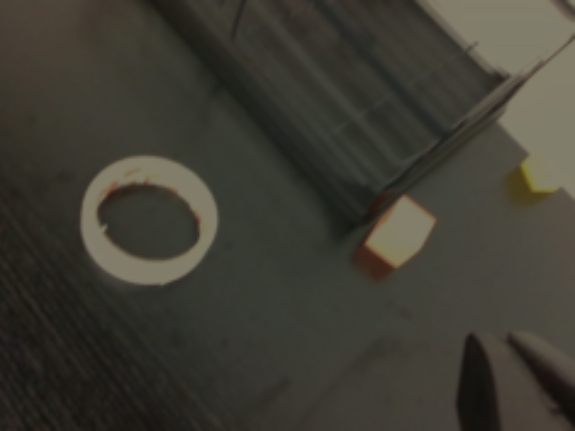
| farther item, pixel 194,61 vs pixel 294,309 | pixel 194,61 |
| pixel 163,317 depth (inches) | 14.9 |
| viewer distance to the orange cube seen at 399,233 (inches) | 17.8 |
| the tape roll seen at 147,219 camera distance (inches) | 16.2 |
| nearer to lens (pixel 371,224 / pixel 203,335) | pixel 203,335 |
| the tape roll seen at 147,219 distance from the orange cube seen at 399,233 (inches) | 8.0 |
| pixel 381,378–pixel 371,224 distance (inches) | 5.4 |
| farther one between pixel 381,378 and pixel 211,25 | pixel 211,25 |
